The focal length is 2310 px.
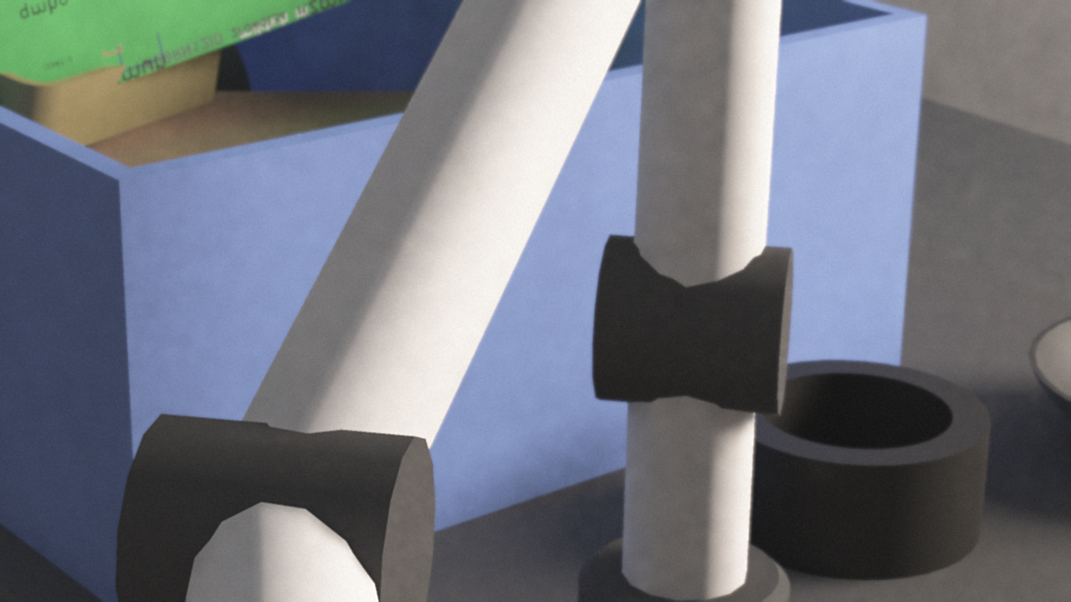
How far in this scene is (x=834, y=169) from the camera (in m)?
1.002

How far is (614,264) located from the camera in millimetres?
758

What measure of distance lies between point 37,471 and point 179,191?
148 millimetres

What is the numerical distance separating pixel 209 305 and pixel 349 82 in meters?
0.562

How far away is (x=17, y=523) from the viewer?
89.9 centimetres

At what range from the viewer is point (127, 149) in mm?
1142

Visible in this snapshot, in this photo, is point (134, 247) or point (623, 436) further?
point (623, 436)

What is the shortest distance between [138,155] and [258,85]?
12.28 inches

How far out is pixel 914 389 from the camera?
0.935 m

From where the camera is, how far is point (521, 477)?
0.934 metres

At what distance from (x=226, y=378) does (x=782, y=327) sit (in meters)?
0.206

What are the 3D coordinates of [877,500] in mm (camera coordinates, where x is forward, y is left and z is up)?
(866, -128, -75)

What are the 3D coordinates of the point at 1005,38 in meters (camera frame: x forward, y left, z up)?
(4.276, -0.868, 0.485)

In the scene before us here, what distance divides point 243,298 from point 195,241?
3.1 centimetres

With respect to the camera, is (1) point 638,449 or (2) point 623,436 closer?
(1) point 638,449

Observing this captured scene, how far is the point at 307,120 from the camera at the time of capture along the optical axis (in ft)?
3.915

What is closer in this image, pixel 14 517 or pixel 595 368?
pixel 595 368

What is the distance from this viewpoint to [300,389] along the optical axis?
540 mm

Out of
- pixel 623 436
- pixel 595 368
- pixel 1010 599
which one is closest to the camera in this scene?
pixel 595 368

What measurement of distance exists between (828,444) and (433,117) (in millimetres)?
411

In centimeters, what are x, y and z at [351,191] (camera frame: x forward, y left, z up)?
(83.7, 6.6, 4.0)

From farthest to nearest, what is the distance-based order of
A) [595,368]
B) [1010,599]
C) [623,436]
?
[623,436], [1010,599], [595,368]

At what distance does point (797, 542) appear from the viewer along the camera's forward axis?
2.886 feet
